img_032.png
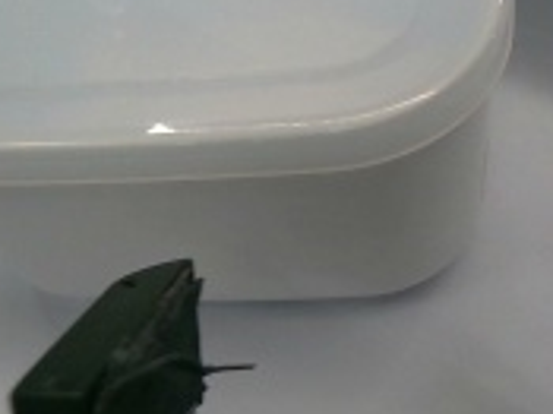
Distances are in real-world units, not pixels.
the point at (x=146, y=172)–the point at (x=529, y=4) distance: 5 inches.
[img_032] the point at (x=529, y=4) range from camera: 8 inches.
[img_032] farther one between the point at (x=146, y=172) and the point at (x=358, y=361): The point at (x=358, y=361).
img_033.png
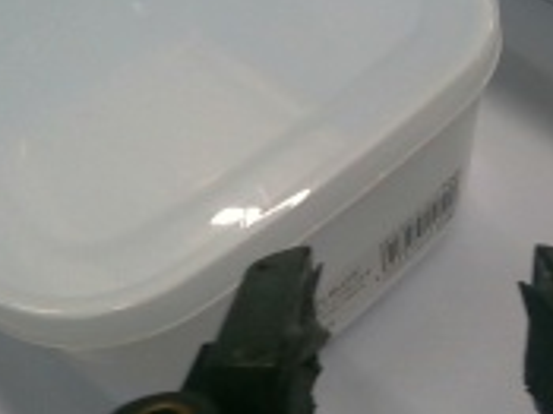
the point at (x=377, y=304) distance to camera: 7 inches.
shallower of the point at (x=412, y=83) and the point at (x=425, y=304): The point at (x=412, y=83).
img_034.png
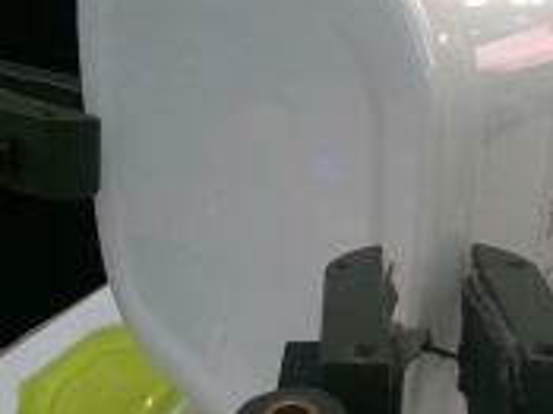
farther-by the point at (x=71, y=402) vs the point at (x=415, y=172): 13 inches.
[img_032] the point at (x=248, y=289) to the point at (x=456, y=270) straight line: 2 inches.
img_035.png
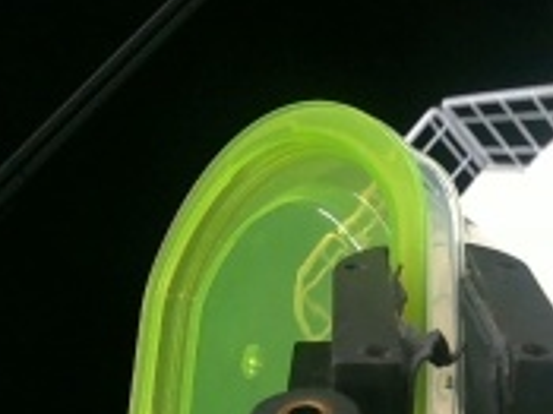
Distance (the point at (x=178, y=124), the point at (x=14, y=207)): 11 inches.
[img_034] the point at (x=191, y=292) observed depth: 8 inches.
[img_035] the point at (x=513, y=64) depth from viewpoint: 55 inches.
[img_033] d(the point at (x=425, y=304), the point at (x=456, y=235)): 1 inch.
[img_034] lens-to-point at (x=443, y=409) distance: 5 inches.
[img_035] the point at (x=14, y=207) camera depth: 43 inches.
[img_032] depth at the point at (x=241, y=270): 6 inches.
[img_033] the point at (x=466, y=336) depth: 6 inches.
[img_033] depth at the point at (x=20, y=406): 7 inches.
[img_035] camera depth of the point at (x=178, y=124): 47 inches.
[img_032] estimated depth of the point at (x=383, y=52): 4 inches.
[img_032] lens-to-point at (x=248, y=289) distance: 6 inches.
